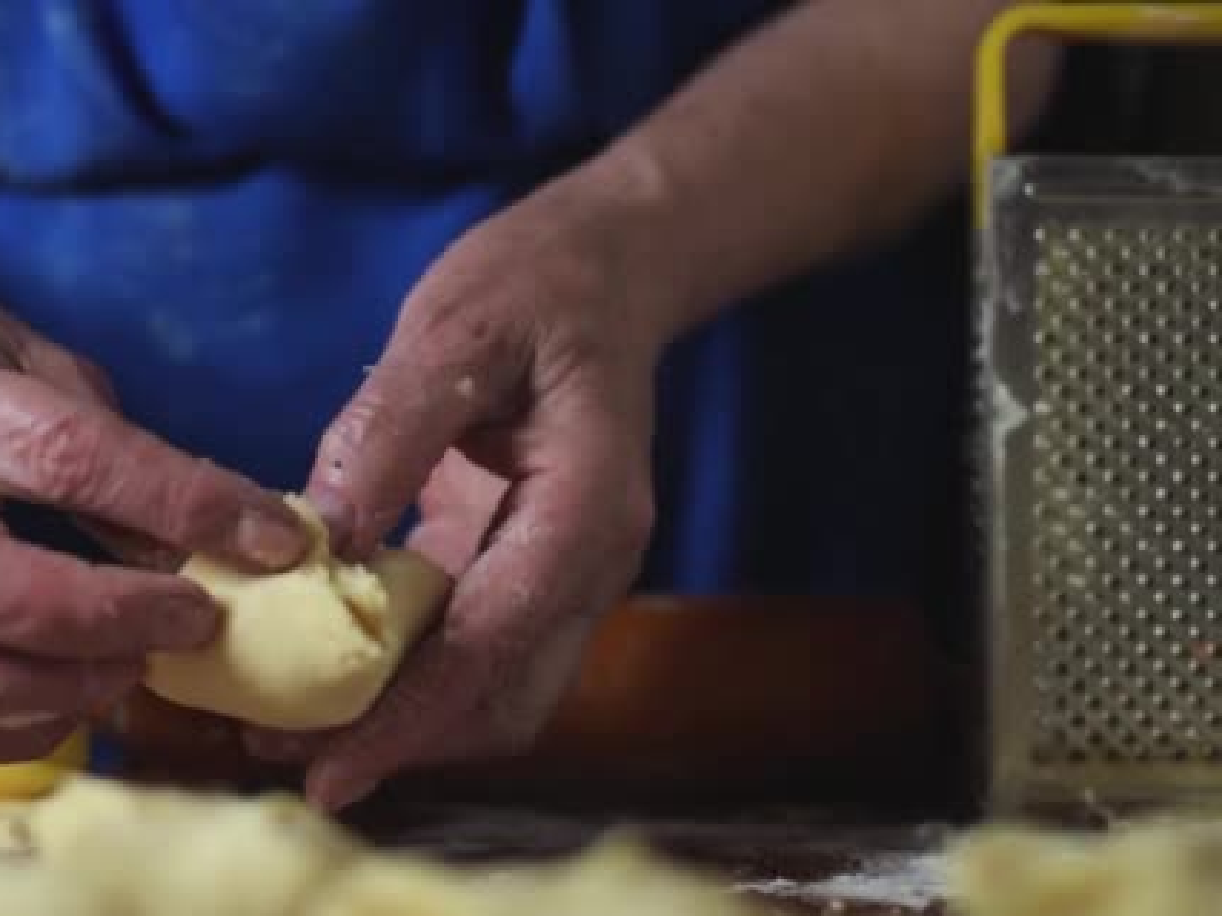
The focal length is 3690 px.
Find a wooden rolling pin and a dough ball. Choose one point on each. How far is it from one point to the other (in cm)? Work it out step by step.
Wooden rolling pin: pixel (653, 702), depth ≈ 109.2 cm
Dough ball: pixel (304, 636), depth ≈ 89.5 cm
Difference in the image plane ≈ 10.5 cm
Depth difference = 109.2 − 89.5 = 19.7 cm
Straight-line distance = √(difference in the image plane² + depth difference²) = √(10.5² + 19.7²) = 22.3 cm
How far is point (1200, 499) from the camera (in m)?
0.983
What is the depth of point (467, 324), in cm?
92.7
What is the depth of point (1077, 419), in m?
0.983
